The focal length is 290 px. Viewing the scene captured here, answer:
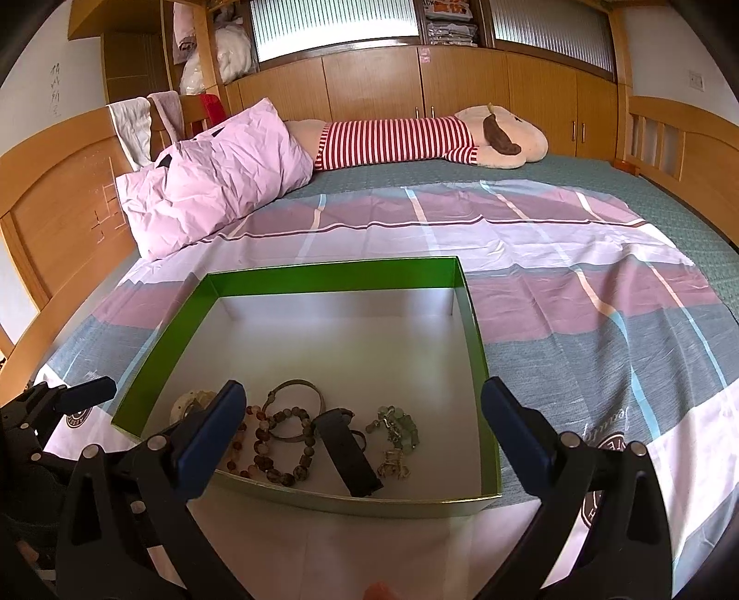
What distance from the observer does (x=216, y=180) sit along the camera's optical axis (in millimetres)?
558

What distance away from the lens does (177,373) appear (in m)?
0.232

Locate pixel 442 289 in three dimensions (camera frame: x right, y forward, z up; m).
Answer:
(0.076, 0.269, 0.011)

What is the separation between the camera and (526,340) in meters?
0.248

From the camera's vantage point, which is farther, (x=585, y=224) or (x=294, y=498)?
(x=585, y=224)

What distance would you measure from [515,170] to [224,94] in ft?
3.873

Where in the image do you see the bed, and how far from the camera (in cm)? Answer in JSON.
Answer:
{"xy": [578, 323], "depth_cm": 24.8}

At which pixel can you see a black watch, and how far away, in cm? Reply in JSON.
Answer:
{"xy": [349, 457], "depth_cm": 14.5}

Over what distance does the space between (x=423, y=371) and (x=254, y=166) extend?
0.652 metres

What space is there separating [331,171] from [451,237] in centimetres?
62.0

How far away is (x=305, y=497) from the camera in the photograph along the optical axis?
119 mm

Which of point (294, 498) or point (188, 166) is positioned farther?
point (188, 166)

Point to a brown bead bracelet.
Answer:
(282, 443)

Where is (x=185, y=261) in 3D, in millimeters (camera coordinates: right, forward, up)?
(-372, 503, 81)

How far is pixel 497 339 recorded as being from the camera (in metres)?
0.258

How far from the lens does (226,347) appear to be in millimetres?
297

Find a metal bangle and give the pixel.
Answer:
[296,393]

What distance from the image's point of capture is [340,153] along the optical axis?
84.6cm

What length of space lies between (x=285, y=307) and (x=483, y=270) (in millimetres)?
249

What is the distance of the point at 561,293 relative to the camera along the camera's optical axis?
0.943ft

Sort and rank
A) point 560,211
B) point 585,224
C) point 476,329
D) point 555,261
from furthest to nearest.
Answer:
point 560,211 > point 585,224 > point 555,261 > point 476,329
